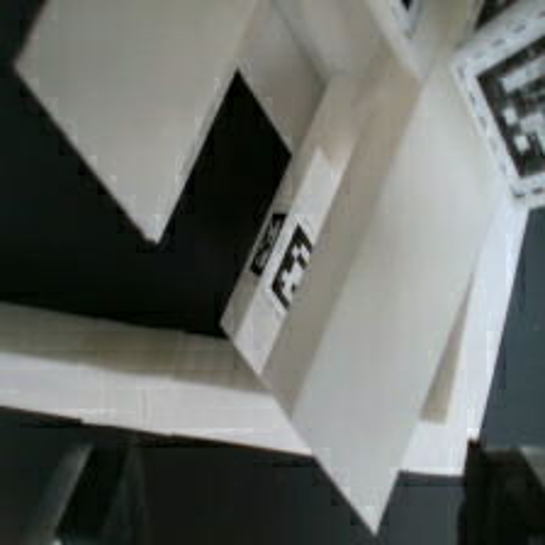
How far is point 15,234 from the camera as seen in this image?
0.22 metres

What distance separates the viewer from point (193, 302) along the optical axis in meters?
0.23

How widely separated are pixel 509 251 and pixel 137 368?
0.20 metres

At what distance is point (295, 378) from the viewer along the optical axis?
0.322ft

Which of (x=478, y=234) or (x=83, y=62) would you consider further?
(x=478, y=234)

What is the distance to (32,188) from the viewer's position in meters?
0.21

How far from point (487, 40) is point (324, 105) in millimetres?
100

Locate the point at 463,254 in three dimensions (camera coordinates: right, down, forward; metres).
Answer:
(0.050, -0.002, 0.104)

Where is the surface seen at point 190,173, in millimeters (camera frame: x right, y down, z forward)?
(-47, -29, 212)

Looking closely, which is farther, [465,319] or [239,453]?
[239,453]

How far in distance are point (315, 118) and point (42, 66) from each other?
129 mm

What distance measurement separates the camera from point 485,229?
4.18 inches

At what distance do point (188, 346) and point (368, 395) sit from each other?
0.15 m

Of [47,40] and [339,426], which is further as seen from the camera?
[339,426]

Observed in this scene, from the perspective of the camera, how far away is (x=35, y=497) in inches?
10.40

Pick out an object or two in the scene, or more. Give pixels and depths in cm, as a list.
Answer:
- chair [366,341]: 9.7 cm
- table [208,195]: 21.5 cm

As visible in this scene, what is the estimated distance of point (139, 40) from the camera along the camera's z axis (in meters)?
0.08

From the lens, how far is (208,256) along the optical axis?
0.733ft
